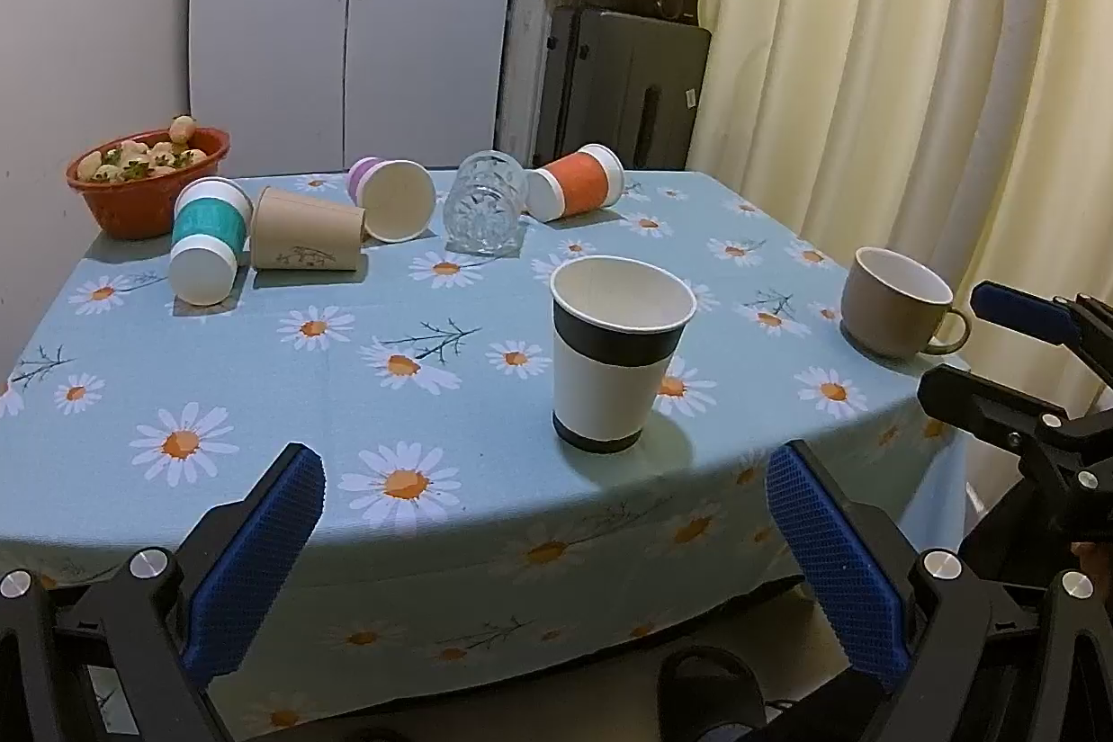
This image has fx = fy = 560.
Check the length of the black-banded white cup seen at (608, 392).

10.6 cm

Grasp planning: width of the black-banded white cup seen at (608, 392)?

5.9 cm

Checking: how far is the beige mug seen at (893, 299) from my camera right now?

38.6 cm

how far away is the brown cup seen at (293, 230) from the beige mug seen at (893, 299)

47.7 cm

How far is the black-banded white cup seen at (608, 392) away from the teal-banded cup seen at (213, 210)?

32.4 cm

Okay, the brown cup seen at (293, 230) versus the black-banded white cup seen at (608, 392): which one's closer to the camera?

The black-banded white cup

